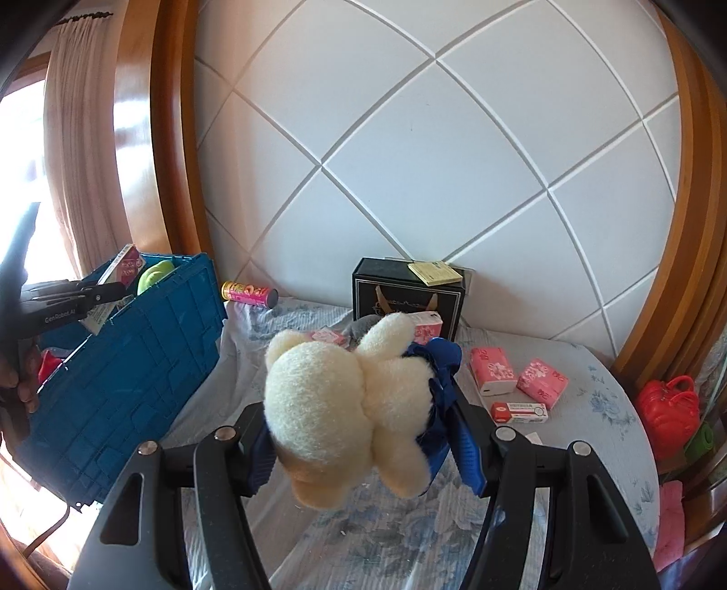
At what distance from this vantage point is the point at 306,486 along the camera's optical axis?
0.256ft

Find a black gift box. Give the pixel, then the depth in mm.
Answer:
(405, 291), 675 mm

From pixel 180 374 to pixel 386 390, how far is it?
541mm

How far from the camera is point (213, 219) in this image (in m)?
0.89

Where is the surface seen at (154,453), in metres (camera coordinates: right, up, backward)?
(-0.062, -0.044, -0.057)

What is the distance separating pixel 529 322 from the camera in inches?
29.55

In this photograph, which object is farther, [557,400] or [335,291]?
[335,291]

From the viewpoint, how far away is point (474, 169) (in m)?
0.59

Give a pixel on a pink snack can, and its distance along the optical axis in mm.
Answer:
[250, 293], 875 mm

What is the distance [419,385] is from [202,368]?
1.954 ft

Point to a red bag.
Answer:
(668, 406)

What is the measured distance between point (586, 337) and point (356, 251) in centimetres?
79.9

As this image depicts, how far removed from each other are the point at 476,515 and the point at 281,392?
0.48 meters

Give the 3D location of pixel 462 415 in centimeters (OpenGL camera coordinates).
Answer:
(3.5, -3.8, -8.9)

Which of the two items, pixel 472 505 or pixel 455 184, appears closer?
pixel 472 505

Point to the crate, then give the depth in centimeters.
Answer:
[127, 386], 33.9 centimeters

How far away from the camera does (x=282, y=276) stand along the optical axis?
3.071 feet

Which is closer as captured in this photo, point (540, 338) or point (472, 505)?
point (472, 505)

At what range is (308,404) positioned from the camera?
3.12 inches

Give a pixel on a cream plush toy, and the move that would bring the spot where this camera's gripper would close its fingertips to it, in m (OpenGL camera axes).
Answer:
(346, 409), offset (-0.006, 0.005, 0.047)

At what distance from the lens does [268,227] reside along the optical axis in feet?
2.77

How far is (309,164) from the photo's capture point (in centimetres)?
69.6
